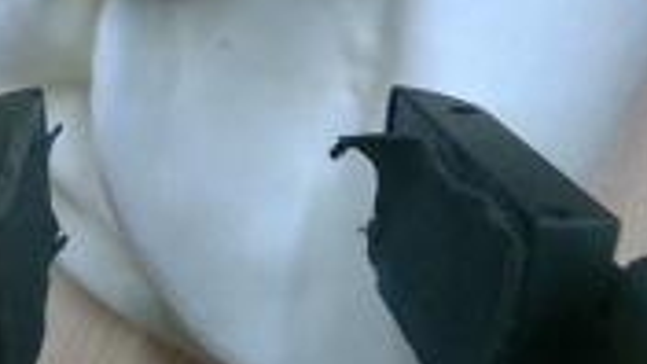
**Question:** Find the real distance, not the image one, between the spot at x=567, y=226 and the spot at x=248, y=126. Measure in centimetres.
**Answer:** 4.9

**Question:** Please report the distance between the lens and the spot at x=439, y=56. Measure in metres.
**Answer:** 0.117

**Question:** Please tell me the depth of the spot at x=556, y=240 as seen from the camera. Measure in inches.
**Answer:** 2.7

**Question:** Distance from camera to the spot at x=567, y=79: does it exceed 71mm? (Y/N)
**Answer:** Y.

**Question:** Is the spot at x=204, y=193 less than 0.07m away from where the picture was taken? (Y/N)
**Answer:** N.

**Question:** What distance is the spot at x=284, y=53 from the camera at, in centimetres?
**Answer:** 11.2

